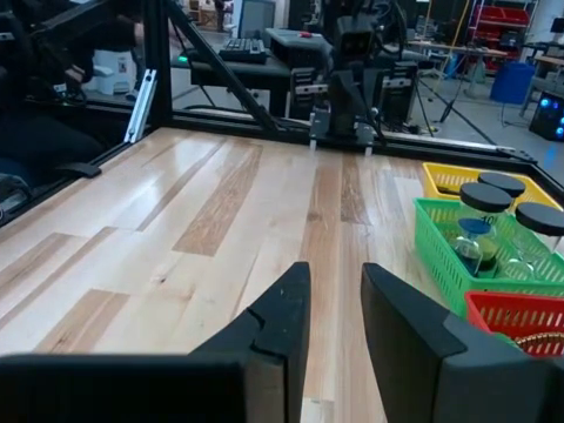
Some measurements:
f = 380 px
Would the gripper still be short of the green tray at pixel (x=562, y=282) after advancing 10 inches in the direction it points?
no
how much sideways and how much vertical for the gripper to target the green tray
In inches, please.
8.3 inches to the right, 4.4 inches down
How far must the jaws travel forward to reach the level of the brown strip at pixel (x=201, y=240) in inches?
11.5 inches
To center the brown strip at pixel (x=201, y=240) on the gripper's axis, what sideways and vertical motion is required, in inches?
4.7 inches to the left, 4.8 inches down
